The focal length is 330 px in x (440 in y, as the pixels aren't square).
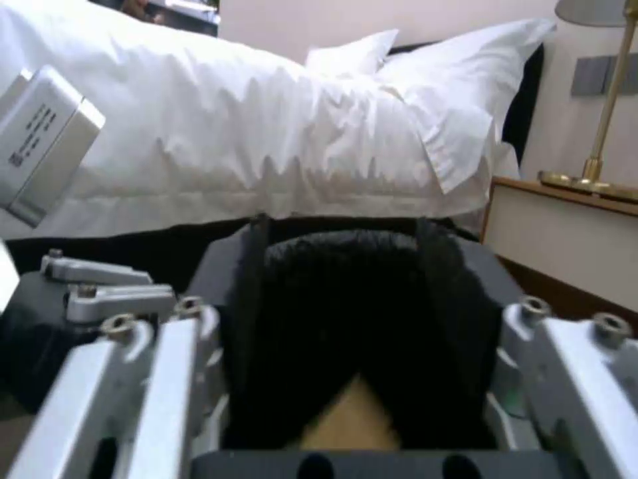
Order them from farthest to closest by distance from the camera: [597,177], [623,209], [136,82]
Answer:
[597,177] → [623,209] → [136,82]

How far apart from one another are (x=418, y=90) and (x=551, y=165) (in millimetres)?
648

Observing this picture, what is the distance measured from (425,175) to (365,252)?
660 millimetres

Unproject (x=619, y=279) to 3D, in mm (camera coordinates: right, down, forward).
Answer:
(656, 62, 702)

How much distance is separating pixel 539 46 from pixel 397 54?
60.5 centimetres

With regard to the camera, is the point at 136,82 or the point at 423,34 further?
the point at 423,34

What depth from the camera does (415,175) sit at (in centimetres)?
80.8

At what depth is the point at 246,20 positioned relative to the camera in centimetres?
288.8

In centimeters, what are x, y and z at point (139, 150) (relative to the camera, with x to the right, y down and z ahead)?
(-25.5, -9.7, 45.8)

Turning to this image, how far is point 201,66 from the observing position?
50.6 centimetres

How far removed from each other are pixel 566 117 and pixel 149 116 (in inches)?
51.10

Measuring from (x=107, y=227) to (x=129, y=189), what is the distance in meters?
0.051

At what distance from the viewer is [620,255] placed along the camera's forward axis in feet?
2.297

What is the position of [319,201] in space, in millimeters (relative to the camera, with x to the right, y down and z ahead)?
(0, -62, 676)

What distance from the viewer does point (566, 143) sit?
1113 millimetres

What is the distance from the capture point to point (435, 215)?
88.5 cm

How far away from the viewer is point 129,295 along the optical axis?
0.571 ft

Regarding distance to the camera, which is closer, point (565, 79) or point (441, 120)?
point (441, 120)

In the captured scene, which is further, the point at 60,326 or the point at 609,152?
the point at 609,152

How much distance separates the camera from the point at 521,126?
47.49 inches

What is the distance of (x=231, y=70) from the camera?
0.535 meters

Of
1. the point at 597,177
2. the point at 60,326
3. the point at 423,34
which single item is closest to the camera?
the point at 60,326

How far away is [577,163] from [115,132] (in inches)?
52.33
